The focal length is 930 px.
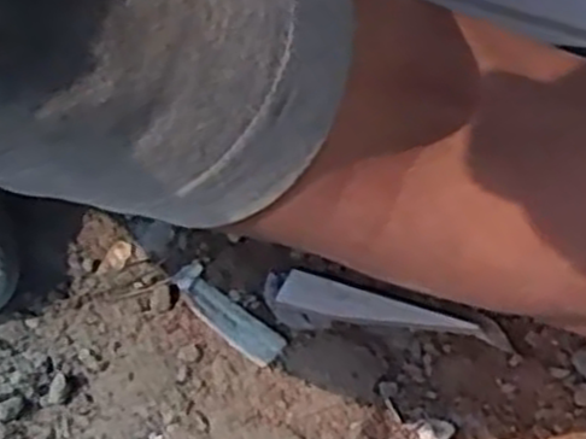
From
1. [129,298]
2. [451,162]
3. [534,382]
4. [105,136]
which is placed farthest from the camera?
[129,298]

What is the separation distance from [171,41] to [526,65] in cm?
10.4

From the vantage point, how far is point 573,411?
48.2 centimetres

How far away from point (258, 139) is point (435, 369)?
31.6 cm

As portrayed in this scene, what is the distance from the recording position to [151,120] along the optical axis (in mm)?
211

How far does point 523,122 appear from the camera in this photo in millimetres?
246

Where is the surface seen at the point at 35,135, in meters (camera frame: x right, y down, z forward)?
(-0.059, -0.019, 0.211)

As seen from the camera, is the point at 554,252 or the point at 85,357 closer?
the point at 554,252

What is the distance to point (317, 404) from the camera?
49.0 centimetres

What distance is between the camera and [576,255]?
0.231 metres

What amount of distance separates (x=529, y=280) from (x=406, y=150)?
45 mm

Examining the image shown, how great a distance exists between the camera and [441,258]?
0.790 feet

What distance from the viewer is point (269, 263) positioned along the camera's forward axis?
55.7 cm

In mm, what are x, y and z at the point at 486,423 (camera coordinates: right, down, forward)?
(99, 104, 480)

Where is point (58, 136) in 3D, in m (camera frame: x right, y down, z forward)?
(-0.053, -0.019, 0.211)

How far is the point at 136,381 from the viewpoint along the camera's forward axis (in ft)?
1.708

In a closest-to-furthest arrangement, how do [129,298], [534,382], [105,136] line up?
[105,136], [534,382], [129,298]

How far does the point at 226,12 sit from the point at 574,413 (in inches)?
13.73

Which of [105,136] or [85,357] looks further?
[85,357]

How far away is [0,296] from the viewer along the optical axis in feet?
1.766

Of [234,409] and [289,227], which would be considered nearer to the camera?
[289,227]

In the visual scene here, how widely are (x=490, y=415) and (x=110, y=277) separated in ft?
0.791

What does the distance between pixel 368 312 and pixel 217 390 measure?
0.307 feet
